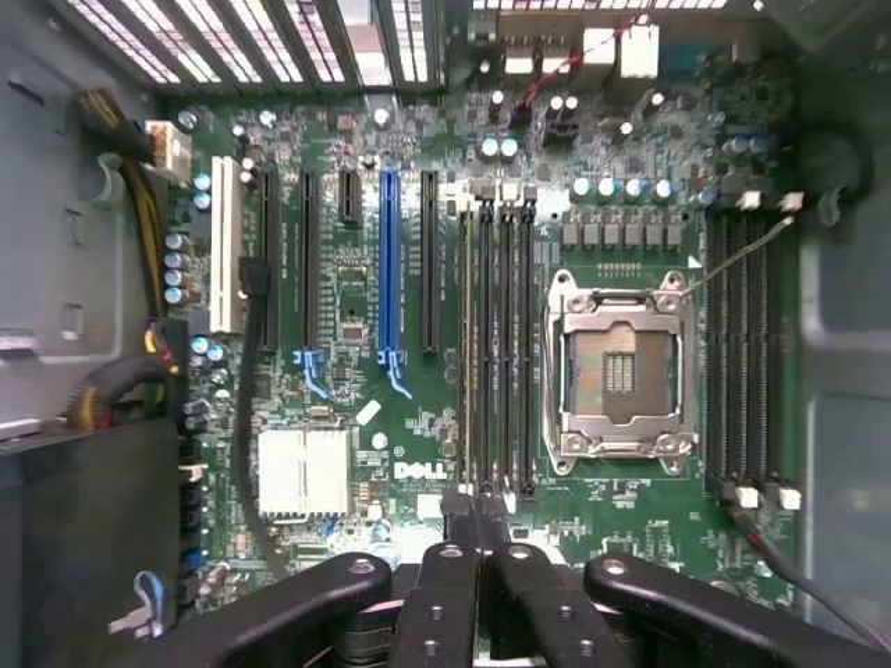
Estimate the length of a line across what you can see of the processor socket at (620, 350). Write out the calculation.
Real span ≈ 8.3 cm
Opposite edges: (620, 290), (620, 457)
Span in the image = 457 - 290 = 167 px
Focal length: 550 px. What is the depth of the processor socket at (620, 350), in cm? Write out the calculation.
Depth = focal length · real span / span in the image = 550 · 8.3 / 167 = 27.3 cm
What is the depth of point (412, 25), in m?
0.222
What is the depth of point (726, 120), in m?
0.279
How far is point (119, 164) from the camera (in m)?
0.243
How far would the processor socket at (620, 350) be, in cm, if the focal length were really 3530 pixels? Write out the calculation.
Depth = focal length · real span / span in the image = 3530 · 8.3 / 167 = 175.4 cm
